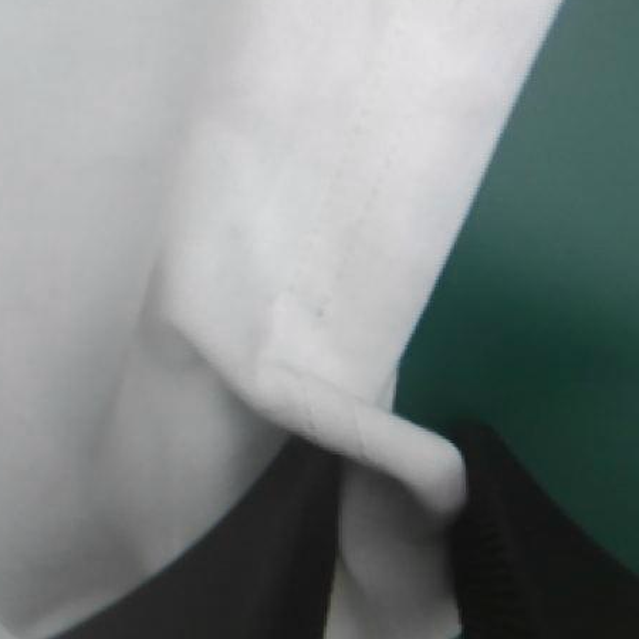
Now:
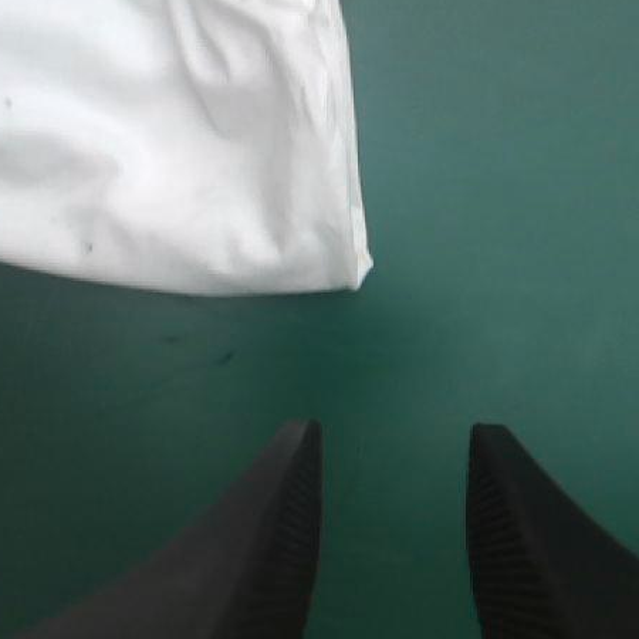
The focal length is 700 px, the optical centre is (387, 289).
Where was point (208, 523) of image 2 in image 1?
on the gripper
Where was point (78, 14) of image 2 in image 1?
out of view
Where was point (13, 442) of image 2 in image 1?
out of view
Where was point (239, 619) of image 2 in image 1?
on the gripper
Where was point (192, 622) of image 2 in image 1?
on the gripper
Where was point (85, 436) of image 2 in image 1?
out of view
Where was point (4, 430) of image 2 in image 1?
out of view
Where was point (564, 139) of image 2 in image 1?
out of view
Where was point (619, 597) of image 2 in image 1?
on the gripper
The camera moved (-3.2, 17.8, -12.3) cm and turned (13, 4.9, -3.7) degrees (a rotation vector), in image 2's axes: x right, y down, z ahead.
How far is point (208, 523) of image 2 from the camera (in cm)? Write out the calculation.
Match in image 1: it moves with the camera, so can't triangulate
Depth ≈ 8.6 cm
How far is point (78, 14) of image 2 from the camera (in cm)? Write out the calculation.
Match in image 1: out of view, so can't triangulate
Depth ≈ 22.2 cm
